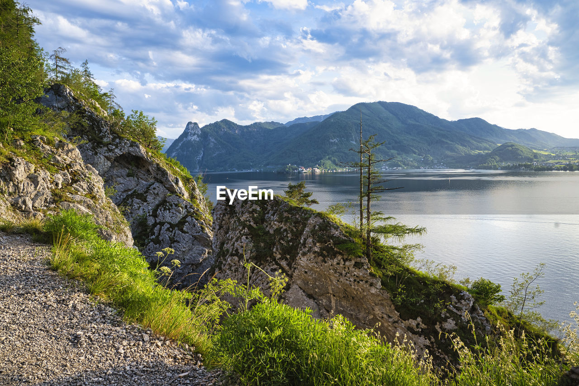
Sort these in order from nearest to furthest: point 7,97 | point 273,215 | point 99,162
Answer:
point 7,97 → point 273,215 → point 99,162

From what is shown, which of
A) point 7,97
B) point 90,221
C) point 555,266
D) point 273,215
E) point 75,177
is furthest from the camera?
point 555,266

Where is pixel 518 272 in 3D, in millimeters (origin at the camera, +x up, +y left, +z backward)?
(-10558, -30386, -36500)

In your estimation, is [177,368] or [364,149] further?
[364,149]

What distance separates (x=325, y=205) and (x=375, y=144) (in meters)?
52.9

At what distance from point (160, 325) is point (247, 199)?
17764 millimetres

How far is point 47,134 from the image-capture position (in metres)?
16.1

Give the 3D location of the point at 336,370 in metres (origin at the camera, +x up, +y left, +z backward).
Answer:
(-2.01, -0.53, -3.11)

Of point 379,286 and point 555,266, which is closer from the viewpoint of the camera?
point 379,286

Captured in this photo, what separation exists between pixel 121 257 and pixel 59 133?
818 inches

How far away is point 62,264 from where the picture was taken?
5.91 metres

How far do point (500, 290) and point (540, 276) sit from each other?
84.9 ft

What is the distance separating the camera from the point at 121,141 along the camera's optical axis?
29500 mm

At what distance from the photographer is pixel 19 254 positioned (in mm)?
6367

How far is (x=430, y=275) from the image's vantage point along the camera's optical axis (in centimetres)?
1900

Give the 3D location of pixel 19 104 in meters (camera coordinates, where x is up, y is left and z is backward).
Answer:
(4.12, 12.55, -12.80)

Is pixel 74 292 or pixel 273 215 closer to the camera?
pixel 74 292

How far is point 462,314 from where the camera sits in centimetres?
1695

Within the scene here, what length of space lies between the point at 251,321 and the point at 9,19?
130 ft

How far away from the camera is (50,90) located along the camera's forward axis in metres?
26.0

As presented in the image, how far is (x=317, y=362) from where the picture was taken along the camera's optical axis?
10.6 ft

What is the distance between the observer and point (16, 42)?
986 inches

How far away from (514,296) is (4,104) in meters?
43.8
